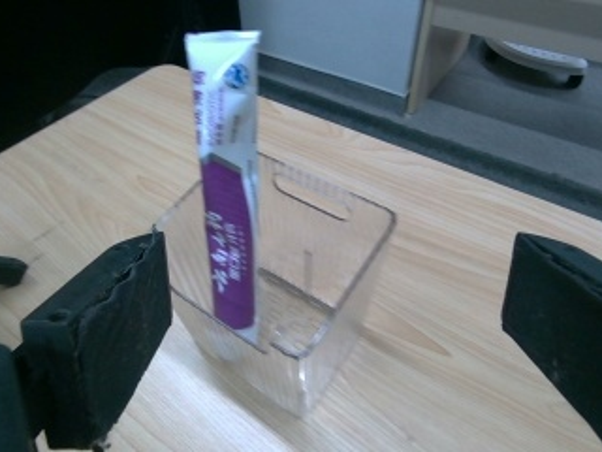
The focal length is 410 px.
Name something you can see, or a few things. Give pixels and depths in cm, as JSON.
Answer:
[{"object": "tube", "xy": [228, 189], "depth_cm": 23.0}]

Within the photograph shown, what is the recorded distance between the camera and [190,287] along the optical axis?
0.266m

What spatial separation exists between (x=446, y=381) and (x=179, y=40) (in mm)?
1436

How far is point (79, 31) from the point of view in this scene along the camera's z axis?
1406 mm

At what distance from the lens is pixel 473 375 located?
0.269 m

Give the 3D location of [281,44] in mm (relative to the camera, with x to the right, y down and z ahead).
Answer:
(-76, -703, 1579)

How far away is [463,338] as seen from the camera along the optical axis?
0.287m

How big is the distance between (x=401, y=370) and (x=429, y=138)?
1.219 metres

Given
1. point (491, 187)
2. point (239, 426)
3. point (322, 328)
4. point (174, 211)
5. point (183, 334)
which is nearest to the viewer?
point (322, 328)

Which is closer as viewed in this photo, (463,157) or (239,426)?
(239,426)

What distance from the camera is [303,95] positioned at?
158.5cm

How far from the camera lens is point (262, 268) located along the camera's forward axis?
1.060 feet

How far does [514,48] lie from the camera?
153.4cm

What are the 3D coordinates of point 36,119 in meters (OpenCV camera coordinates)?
(-0.935, -0.376, 1.439)

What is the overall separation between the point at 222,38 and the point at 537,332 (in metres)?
0.196

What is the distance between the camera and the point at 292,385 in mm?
205

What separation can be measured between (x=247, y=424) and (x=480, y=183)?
11.60 inches

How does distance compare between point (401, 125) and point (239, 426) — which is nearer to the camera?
point (239, 426)
